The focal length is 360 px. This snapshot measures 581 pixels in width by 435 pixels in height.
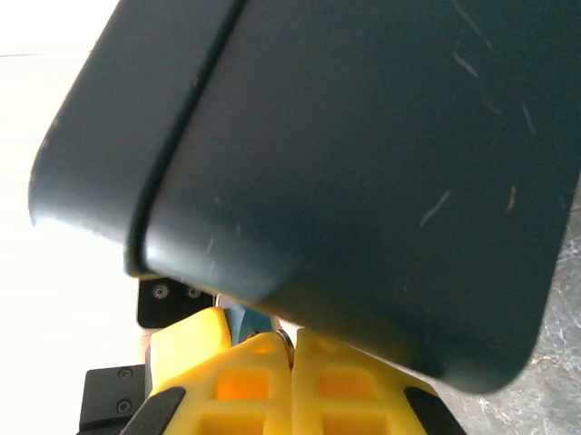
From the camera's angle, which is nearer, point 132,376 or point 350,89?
point 350,89

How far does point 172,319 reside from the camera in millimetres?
191

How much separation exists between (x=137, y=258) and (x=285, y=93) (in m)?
0.035

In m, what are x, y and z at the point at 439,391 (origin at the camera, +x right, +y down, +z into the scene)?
(0.083, 0.101, 0.199)

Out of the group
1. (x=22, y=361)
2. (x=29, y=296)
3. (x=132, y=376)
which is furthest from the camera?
(x=29, y=296)

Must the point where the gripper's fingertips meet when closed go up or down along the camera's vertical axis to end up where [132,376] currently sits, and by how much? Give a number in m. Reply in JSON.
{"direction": "down", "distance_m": 0.040}

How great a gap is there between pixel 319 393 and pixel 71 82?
2.708 ft

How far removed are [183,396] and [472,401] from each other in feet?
0.527

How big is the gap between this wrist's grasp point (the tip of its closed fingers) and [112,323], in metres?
0.686

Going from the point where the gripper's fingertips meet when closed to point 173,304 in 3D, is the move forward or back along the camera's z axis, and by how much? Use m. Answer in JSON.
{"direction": "forward", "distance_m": 0.101}

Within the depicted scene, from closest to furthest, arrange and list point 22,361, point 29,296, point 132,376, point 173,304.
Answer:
point 132,376 < point 173,304 < point 22,361 < point 29,296

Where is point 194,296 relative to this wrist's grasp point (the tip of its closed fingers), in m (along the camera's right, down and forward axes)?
(-0.057, 0.011, 0.107)

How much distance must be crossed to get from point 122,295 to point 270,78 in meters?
0.718

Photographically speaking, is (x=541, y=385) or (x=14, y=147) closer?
(x=541, y=385)

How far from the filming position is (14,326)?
2.063 feet

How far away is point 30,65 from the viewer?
68.1 centimetres

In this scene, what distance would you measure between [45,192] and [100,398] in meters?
0.137

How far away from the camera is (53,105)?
0.686 m

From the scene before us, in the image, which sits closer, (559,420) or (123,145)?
(123,145)

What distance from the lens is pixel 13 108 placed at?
2.214 ft

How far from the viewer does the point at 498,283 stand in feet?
0.169

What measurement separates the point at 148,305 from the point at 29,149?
2.203 feet

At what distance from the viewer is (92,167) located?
0.180ft

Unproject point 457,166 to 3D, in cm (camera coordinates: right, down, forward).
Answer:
(2.5, -0.7, 5.4)

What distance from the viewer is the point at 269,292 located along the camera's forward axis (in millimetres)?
56

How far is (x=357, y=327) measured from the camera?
2.18 inches

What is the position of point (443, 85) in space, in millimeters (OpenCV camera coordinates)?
(23, -20, 55)
